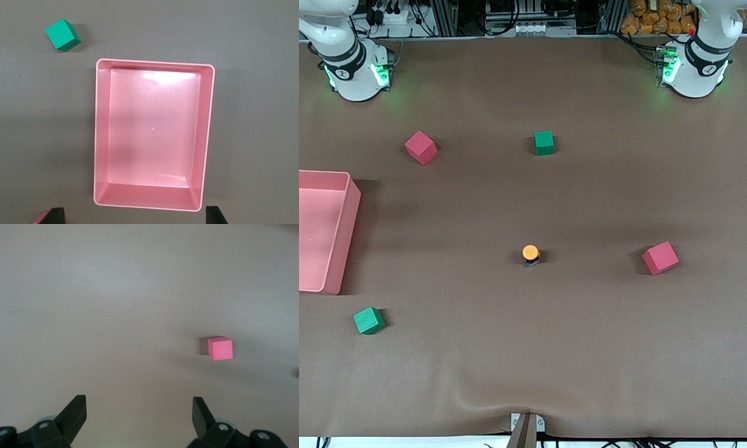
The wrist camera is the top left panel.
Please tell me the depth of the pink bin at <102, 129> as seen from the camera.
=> Around 56.7 cm.
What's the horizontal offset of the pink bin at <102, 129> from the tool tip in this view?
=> Best guess: 10.2 cm to the left.
